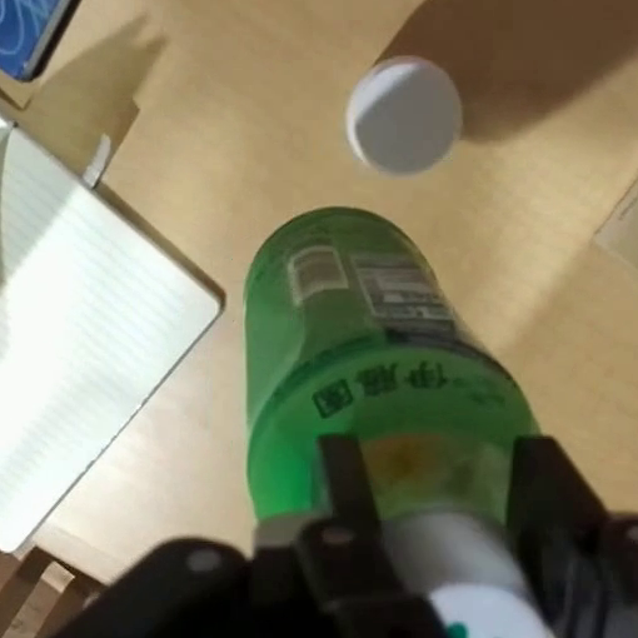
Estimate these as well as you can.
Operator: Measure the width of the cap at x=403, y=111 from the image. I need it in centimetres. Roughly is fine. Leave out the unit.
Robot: 5
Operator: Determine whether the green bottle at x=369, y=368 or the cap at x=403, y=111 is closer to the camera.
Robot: green bottle
